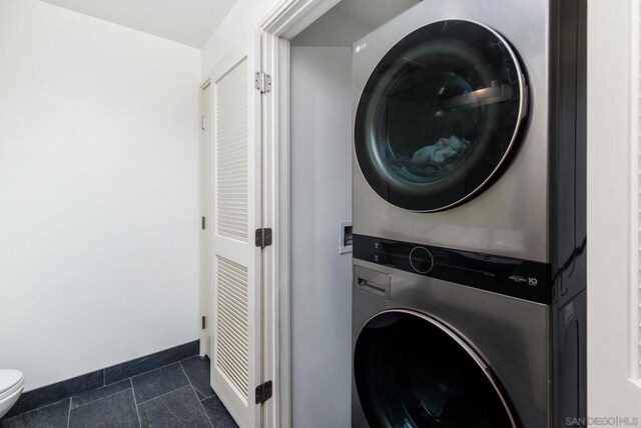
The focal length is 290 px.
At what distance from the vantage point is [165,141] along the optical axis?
215 cm

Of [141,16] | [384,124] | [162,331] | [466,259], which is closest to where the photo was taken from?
[466,259]

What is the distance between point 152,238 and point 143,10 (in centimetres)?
150

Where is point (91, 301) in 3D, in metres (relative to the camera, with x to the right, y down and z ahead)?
(-1.54, 0.59, 1.92)

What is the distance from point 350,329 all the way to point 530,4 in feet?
5.21

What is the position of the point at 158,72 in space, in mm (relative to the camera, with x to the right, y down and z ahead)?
(-1192, -1044, 2102)

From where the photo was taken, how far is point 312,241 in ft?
5.04

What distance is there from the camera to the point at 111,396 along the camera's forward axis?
1.84 metres

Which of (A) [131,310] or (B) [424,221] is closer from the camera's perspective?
(B) [424,221]

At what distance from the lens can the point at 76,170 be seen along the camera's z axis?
184cm

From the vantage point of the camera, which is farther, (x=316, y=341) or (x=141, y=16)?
(x=141, y=16)

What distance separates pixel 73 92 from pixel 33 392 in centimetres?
187

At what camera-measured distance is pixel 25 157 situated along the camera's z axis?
5.55ft

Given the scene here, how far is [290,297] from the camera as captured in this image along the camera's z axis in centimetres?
147

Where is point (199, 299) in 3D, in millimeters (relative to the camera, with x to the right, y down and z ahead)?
(-992, 704, 2344)

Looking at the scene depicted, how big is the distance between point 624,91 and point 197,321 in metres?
2.64

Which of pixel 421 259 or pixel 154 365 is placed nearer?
pixel 421 259

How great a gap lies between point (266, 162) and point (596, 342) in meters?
1.25

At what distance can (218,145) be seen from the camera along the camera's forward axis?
1772mm

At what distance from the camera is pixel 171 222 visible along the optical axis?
220 centimetres

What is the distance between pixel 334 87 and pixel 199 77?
132 centimetres

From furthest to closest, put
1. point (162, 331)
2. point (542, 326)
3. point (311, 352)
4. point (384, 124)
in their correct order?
point (162, 331) → point (311, 352) → point (384, 124) → point (542, 326)

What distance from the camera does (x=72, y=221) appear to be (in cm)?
184
